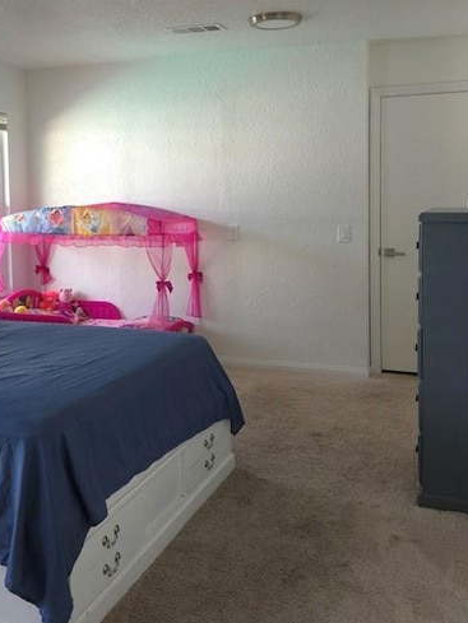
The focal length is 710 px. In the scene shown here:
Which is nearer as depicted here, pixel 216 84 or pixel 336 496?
pixel 336 496

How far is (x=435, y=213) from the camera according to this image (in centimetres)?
321

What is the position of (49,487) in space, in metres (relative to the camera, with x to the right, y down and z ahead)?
(-0.56, 0.52, 2.17)

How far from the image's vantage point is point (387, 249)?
17.7 ft

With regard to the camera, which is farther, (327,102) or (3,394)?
(327,102)

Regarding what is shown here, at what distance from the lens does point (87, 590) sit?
2.41 metres

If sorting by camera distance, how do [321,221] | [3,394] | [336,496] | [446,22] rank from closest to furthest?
[3,394]
[336,496]
[446,22]
[321,221]

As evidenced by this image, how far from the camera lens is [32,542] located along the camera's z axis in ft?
7.12

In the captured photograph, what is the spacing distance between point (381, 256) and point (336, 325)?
617 millimetres

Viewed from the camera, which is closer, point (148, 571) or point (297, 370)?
point (148, 571)

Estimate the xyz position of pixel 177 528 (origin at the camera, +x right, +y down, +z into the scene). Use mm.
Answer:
(-240, 893, 3081)

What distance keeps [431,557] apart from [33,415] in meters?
1.65

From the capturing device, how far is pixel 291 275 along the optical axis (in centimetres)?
553

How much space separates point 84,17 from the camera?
13.5 ft

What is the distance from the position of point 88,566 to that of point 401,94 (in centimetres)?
404

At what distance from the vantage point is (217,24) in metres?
4.48

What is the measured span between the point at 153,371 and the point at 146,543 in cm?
66

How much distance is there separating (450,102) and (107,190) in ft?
9.09

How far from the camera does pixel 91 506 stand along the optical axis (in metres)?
2.29

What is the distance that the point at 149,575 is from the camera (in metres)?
2.76

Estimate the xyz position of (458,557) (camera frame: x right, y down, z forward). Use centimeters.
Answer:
(85, 93, 295)

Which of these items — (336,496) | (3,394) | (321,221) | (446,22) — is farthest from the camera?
(321,221)

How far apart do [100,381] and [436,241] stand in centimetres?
158
